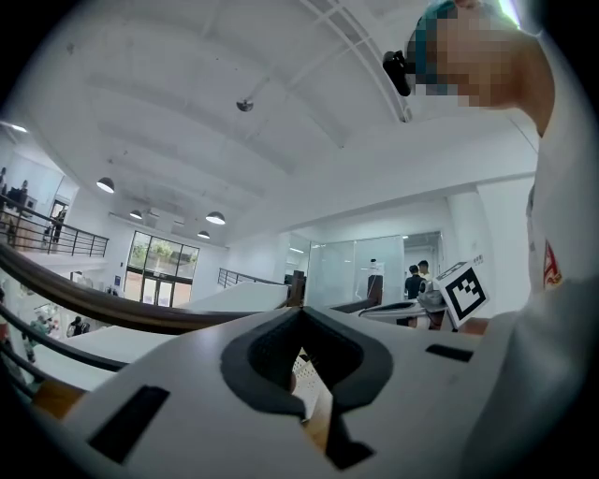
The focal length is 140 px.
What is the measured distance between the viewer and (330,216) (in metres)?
2.22

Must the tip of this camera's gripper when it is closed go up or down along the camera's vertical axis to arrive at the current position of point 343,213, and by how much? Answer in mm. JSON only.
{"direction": "up", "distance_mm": 418}

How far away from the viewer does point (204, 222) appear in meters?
5.63

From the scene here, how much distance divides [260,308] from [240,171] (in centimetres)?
339.4

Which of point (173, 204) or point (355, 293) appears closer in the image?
point (355, 293)

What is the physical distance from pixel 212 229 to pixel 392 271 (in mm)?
6890

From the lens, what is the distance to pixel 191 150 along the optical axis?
8.581 feet

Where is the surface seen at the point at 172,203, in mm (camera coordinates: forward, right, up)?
(4576, -5191, 1414)

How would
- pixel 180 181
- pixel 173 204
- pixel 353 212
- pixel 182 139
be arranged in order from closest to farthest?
pixel 353 212, pixel 182 139, pixel 180 181, pixel 173 204

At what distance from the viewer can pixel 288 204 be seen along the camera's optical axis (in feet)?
10.25

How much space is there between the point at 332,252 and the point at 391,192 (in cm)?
299.7

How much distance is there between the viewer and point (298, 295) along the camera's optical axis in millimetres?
2399

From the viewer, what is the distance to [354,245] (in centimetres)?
382.8

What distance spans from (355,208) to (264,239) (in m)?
2.95

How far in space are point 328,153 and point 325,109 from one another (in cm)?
86.8

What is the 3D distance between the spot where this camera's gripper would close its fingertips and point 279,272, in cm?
353.4

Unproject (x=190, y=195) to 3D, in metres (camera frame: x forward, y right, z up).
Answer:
(4.057, -3.739, 1.476)

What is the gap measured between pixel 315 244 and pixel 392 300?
276.4cm

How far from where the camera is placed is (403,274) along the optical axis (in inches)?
106.39

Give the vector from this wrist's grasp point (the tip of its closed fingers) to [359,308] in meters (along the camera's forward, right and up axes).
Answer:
(0.952, 0.502, -0.540)

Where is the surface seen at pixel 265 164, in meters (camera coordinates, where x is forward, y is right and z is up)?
(3.198, -0.830, 1.816)

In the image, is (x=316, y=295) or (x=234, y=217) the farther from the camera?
(x=234, y=217)

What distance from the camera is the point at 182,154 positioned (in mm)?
2710

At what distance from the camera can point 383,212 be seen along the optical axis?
11.034ft

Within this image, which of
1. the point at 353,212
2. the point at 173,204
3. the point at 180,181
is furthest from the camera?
the point at 173,204

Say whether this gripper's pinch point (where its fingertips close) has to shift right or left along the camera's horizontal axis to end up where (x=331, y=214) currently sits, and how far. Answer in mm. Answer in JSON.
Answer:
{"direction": "right", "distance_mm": 501}

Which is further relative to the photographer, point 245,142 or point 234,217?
point 234,217
